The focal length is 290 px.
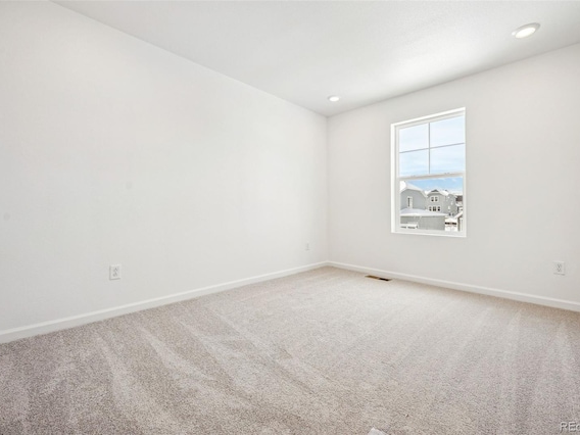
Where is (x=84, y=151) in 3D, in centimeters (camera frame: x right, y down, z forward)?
(-167, -54, 239)

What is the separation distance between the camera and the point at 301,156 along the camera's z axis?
4293 mm

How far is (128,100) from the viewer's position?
262 cm

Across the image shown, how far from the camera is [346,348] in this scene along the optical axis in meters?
1.92

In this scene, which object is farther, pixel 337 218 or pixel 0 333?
pixel 337 218

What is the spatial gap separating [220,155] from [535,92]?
330cm

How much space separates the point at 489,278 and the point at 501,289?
15 centimetres

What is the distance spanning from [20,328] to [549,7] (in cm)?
455

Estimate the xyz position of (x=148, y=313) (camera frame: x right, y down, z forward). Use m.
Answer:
(-1.25, 0.85, 2.58)

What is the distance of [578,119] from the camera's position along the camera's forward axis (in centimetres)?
252

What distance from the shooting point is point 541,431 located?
115 cm

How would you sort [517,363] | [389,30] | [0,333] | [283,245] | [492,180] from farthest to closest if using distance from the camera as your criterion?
[283,245], [492,180], [389,30], [0,333], [517,363]

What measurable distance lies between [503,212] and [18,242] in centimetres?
428

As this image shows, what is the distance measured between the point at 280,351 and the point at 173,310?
4.15 ft

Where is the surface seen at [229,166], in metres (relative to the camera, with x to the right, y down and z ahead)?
(-0.71, -0.59, 3.38)

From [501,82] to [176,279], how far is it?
12.9ft

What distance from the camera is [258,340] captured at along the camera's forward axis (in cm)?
205

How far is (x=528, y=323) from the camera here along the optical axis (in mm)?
2289

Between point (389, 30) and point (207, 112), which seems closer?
point (389, 30)

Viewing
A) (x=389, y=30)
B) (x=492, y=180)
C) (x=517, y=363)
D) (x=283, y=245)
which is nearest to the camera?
(x=517, y=363)

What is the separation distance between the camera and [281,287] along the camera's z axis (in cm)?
343

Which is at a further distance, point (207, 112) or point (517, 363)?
point (207, 112)

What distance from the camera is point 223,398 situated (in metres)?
1.41
